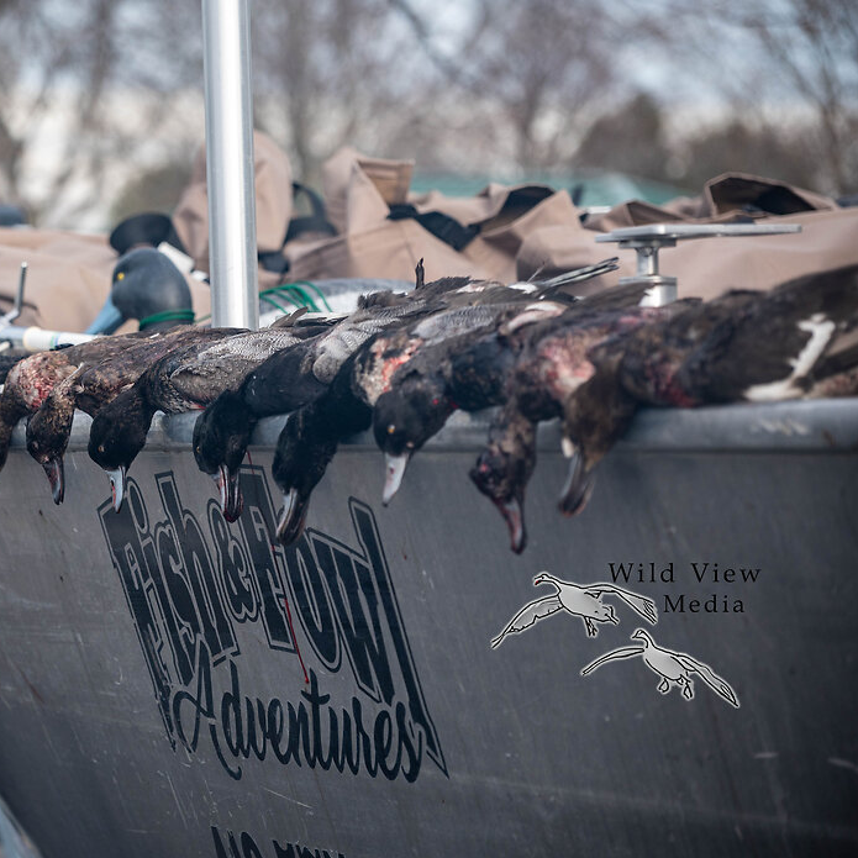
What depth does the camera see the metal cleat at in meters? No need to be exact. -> 2.9 meters
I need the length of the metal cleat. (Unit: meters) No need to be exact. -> 0.3 meters
